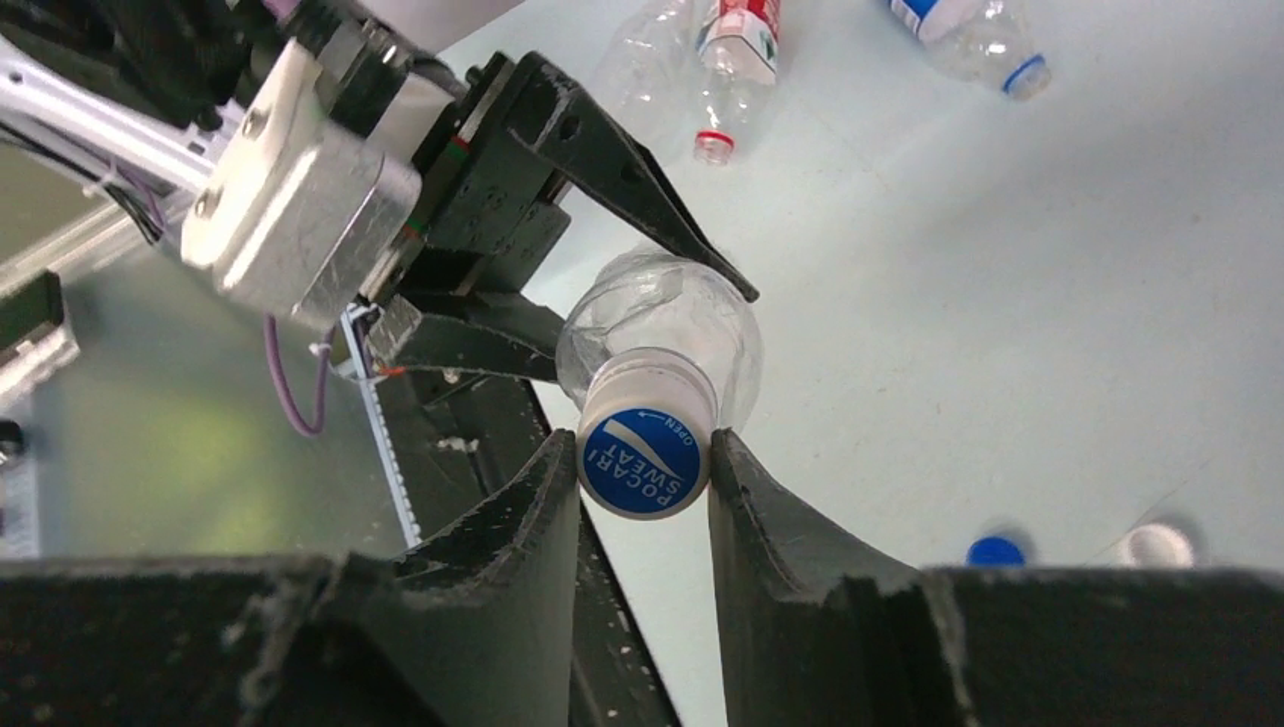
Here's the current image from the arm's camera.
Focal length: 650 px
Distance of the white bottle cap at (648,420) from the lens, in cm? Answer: approximately 13.1 cm
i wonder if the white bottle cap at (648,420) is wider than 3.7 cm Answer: no
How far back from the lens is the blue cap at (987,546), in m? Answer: approximately 0.390 m
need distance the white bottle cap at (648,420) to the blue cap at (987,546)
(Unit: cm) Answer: approximately 34.4 cm
